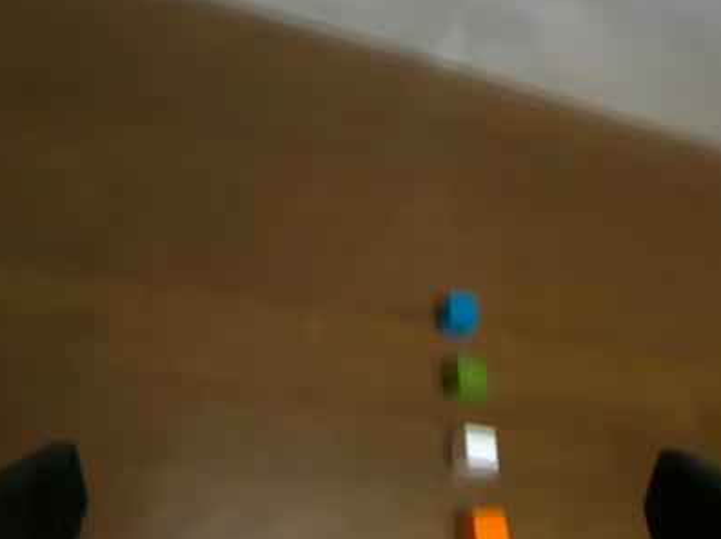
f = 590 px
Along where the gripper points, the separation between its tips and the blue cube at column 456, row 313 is 38.2 cm.
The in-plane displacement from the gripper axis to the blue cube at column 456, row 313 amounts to 6.3 cm to the right and 19.8 cm down.
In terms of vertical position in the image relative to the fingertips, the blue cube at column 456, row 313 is further up.
